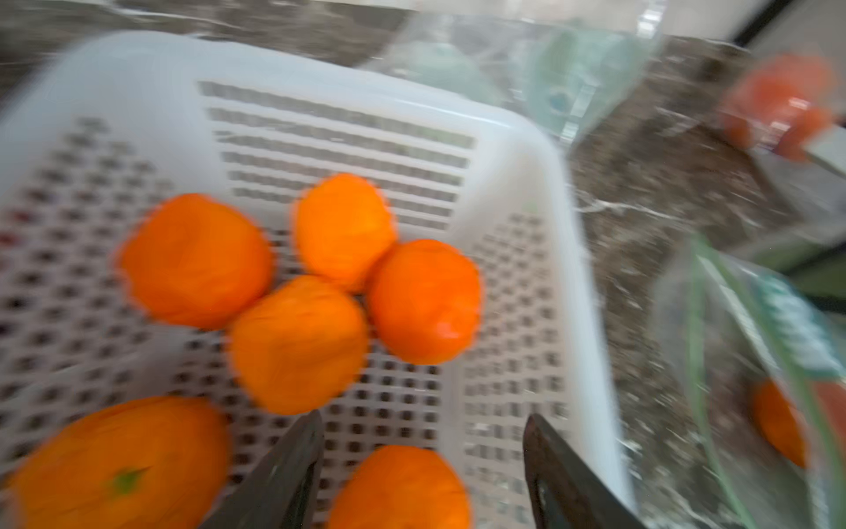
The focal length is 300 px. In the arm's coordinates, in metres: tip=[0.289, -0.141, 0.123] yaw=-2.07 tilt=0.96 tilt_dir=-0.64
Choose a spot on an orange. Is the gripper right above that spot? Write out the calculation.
Orange: at (195, 261)
Spot straight below the gripper: (388, 428)
Error right in the image ≈ -0.105 m
Error up in the image ≈ 0.069 m
Image right, in the arm's axes = (cos(yaw), sin(yaw)) = (cos(-2.07), sin(-2.07)) = (-0.479, -0.878)
Image up, in the arm's axes = (-sin(yaw), cos(yaw)) = (0.878, -0.479)
Move = error right × image right + error up × image up = -0.105 × (-0.479, -0.878) + 0.069 × (0.878, -0.479) = (0.111, 0.059) m
Target = tip + move = (0.289, -0.141) + (0.111, 0.059) = (0.400, -0.082) m
Distance to move = √(0.111² + 0.059²) = 0.126 m
Lined up (within 0.02 m)? 0.126 ≥ 0.02, so no
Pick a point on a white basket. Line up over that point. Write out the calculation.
White basket: at (154, 116)
Spot straight below the gripper: (388, 428)
Error right in the image ≈ -0.147 m
Error up in the image ≈ 0.148 m
Image right, in the arm's axes = (cos(yaw), sin(yaw)) = (cos(-2.07), sin(-2.07)) = (-0.479, -0.878)
Image up, in the arm's axes = (-sin(yaw), cos(yaw)) = (0.878, -0.479)
Move = error right × image right + error up × image up = -0.147 × (-0.479, -0.878) + 0.148 × (0.878, -0.479) = (0.200, 0.058) m
Target = tip + move = (0.289, -0.141) + (0.200, 0.058) = (0.489, -0.083) m
Distance to move = √(0.200² + 0.058²) = 0.208 m
Already lined up (within 0.02 m)? 0.208 ≥ 0.02, so no
